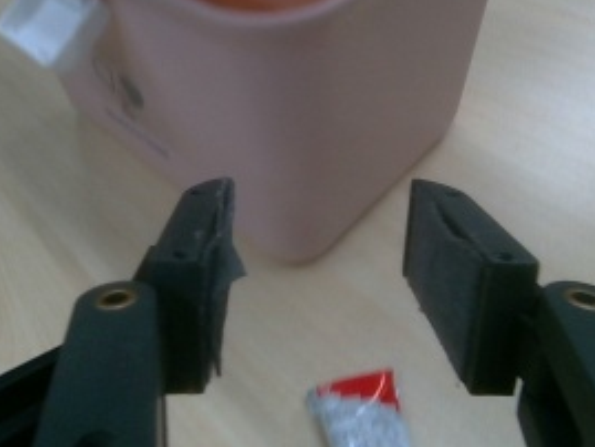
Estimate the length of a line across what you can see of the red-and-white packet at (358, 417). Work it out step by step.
True span ≈ 3.0 cm
Endpoints: (319, 426), (399, 408)
Apparent span = √((399 − 319)² + (426 − 408)²) = 82 px
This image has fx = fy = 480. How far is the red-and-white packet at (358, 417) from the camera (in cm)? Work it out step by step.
Depth = focal length × true span ÷ apparent span = 480 × 3.0 ÷ 82 = 17.6 cm
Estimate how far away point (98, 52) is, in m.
0.22
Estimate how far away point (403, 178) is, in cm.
25.8
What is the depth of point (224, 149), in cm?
18.9
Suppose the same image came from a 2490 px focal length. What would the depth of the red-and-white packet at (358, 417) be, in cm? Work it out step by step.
Depth = focal length × true span ÷ apparent span = 2490 × 3.0 ÷ 82 = 91.1 cm
